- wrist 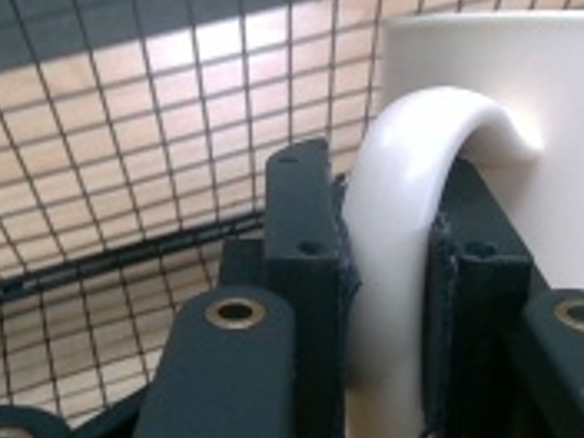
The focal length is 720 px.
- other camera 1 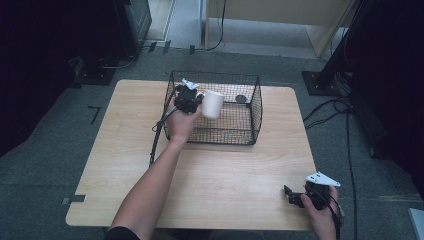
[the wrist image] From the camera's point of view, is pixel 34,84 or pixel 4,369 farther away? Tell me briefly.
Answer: Depth comparison of pixel 4,369 and pixel 34,84: the farther is pixel 34,84.
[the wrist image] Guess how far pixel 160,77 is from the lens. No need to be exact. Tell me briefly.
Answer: The depth of pixel 160,77 is 0.29 m.
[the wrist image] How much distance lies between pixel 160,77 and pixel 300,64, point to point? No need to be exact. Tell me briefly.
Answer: The distance from pixel 160,77 to pixel 300,64 is 0.06 m.
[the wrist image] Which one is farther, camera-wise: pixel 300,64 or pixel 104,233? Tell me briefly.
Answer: Of pixel 300,64 and pixel 104,233, the camera is farther from pixel 300,64.
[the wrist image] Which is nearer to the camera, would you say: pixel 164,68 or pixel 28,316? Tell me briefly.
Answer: Weighing pixel 164,68 against pixel 28,316 for camera distance, the nearer is pixel 28,316.
